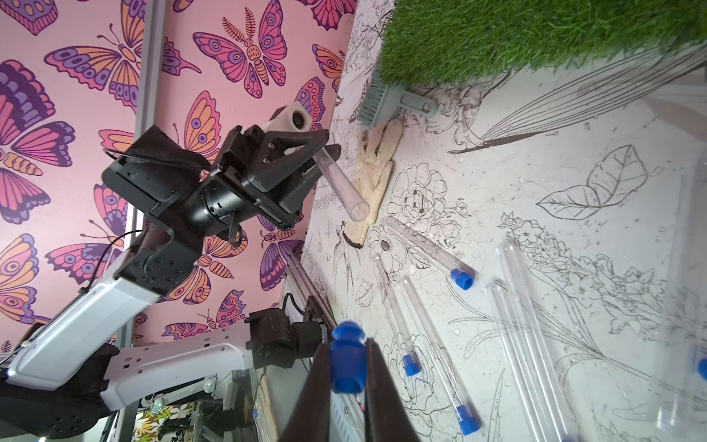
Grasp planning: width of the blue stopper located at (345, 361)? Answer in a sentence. A grasp on the blue stopper located at (345, 361) requires a jaw opening of about 1.2 centimeters.
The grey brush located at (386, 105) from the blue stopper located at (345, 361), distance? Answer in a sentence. As the crow flies, the grey brush located at (386, 105) to the blue stopper located at (345, 361) is 40.5 centimeters.
